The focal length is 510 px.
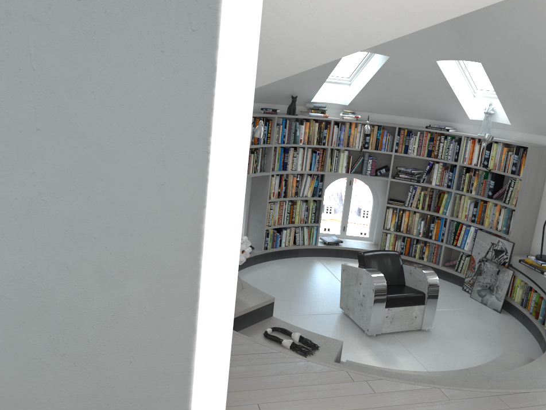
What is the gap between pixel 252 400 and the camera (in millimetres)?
2959

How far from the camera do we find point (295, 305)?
590 cm

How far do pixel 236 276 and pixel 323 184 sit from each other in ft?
17.1

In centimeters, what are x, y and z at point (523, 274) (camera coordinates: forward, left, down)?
(594, -293, 81)

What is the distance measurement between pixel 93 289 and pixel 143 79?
0.86 meters

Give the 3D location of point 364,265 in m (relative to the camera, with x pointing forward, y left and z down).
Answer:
(5.68, -1.02, 0.68)

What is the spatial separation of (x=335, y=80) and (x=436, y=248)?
2780mm

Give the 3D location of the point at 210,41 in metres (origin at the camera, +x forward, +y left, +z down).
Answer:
(1.95, 0.24, -0.63)

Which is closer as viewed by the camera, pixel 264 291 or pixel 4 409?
pixel 4 409

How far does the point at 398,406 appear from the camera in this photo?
3.04 metres

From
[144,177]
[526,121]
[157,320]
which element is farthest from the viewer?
[526,121]

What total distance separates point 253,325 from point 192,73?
2695 mm

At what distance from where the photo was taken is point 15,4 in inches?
69.0

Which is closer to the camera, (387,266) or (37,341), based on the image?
(37,341)

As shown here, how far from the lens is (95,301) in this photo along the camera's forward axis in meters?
2.10

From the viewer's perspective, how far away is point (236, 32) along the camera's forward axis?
6.47 ft

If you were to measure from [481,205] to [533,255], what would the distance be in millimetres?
996

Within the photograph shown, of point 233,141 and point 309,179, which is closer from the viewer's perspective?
point 233,141

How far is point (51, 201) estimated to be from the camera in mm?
1951

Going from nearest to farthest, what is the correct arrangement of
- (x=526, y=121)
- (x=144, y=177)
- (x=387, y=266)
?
(x=144, y=177)
(x=387, y=266)
(x=526, y=121)

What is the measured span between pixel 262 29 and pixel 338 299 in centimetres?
385

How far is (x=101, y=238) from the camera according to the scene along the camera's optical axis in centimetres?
204

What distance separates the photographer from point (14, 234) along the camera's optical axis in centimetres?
195
